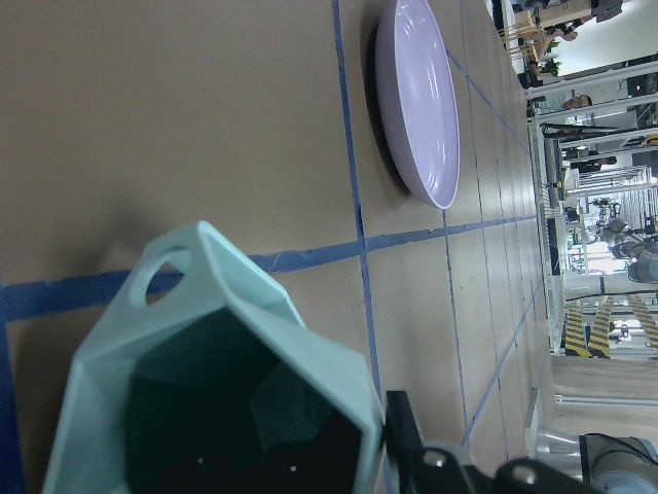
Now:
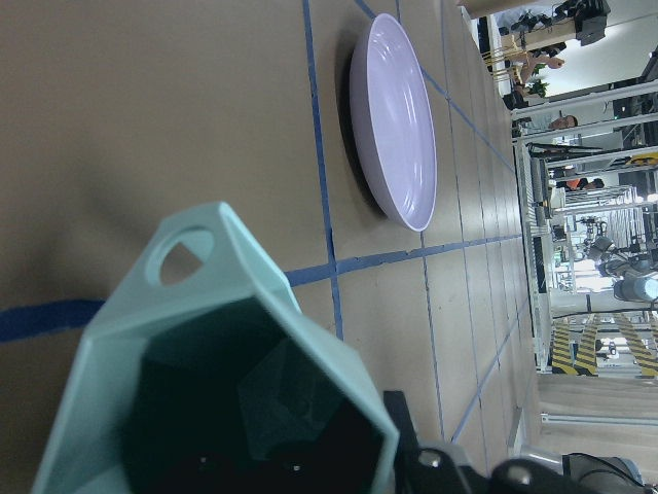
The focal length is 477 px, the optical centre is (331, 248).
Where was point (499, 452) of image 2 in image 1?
[516, 433]
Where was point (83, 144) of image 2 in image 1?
[127, 114]
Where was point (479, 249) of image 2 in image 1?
[497, 230]
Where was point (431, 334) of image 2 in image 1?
[453, 314]
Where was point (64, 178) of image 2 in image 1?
[109, 148]
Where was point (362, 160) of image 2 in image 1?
[389, 135]
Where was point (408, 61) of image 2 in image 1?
[431, 35]
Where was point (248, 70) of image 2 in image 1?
[279, 42]
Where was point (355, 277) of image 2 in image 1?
[382, 255]
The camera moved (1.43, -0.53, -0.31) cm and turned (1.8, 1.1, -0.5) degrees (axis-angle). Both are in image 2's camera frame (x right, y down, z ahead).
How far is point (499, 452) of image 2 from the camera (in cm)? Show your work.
Match in image 1: (516, 433)
Lens distortion: small
With the camera's turn undone = (516, 433) rotated by (-1.8, -1.1, 0.5) degrees = (506, 451)
Shift in x = 506 - 499 = 7 px, too small to triangulate
Depth by eye ≈ 89.9 cm
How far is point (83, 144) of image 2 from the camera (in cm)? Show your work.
Match in image 1: (127, 114)
Lens distortion: small
With the camera's turn undone = (127, 114) rotated by (-1.8, -1.1, 0.5) degrees = (119, 127)
Shift in x = 119 - 83 = 36 px
Pixels from centre = 119 - 331 = -212 px
Depth = (focal length · move right - pixels from centre · move ahead) / shift = (477 · 1.43 - (-212) · (-0.31)) / 36 = (682.11 - 65.72) / 36 = 616.39 / 36 = 17.1 cm
